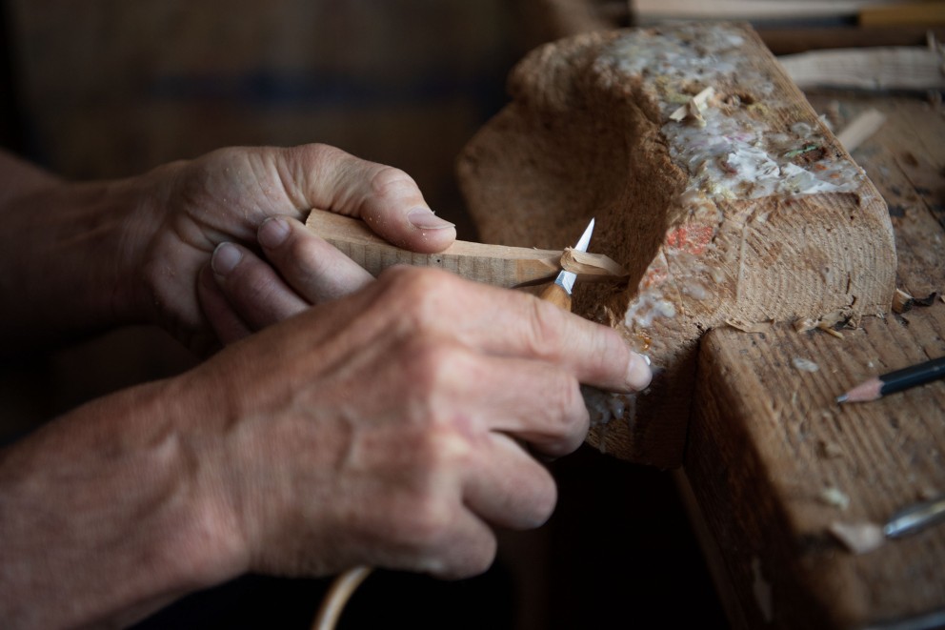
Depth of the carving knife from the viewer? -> 429 millimetres
